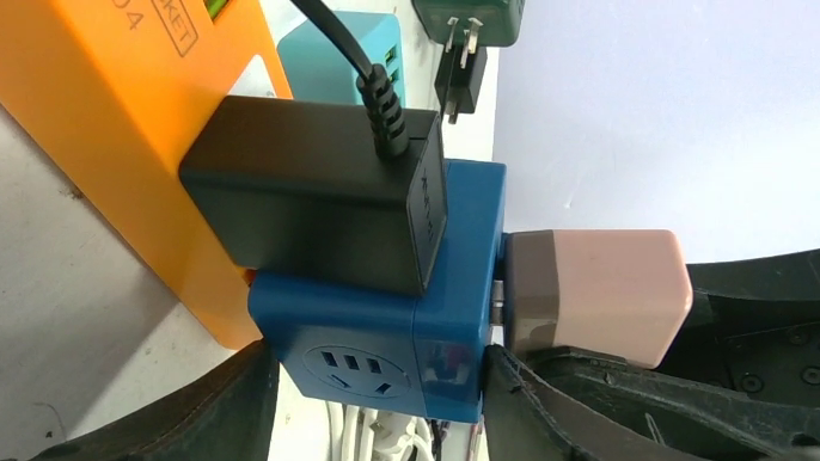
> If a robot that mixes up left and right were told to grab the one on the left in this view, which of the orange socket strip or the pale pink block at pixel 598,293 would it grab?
The pale pink block
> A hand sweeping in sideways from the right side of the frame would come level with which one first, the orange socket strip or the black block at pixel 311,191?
The black block
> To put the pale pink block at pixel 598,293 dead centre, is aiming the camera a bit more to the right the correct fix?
Yes
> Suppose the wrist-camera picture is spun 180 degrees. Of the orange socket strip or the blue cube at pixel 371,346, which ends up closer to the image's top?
The blue cube
